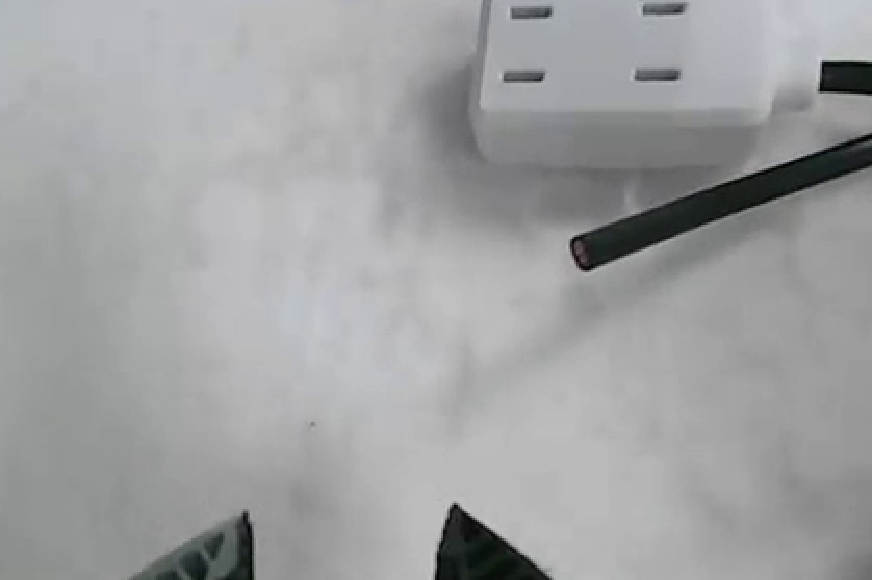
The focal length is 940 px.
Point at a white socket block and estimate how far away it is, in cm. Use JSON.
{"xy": [610, 69], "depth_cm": 15.4}
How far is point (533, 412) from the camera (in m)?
0.17
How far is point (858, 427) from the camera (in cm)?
15.0
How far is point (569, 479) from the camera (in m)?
0.16
